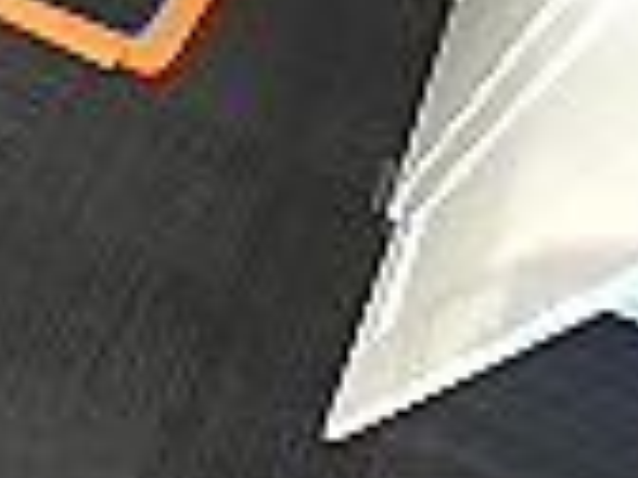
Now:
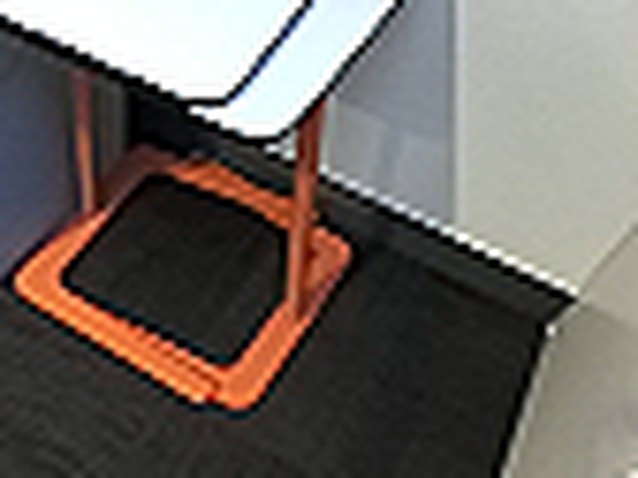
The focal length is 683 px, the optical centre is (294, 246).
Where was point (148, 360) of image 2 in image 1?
[43, 26]
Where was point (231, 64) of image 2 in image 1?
out of view
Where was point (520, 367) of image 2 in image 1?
[429, 33]
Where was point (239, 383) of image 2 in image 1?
[148, 49]
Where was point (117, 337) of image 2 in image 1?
[4, 3]
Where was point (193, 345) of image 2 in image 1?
[92, 11]
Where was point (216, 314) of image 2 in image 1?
out of view
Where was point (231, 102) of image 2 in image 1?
out of view
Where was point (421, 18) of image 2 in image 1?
out of view
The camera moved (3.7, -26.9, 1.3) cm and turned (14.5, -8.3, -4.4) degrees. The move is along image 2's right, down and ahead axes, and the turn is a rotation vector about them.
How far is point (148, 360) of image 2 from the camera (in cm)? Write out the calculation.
In image 1: (43, 26)
Lens distortion: small
Corrected for the turn = (43, 26) rotated by (-14.5, 8.3, 4.4) degrees = (169, 198)
Disparity in y = 198 − 360 = -162 px
Pixels from centre = 198 − 246 = -48 px
Depth = (focal length × move down − pixels from centre × move ahead) / disparity = (683 × (-26.9) − (-48) × 1.3) / (-162) = (-18372.7 − (-62.4)) / (-162) = -18310.3 / (-162) = 113.0 cm
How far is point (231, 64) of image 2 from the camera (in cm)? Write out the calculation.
In image 1: out of view, so can't triangulate
Estimated depth ≈ 64.8 cm
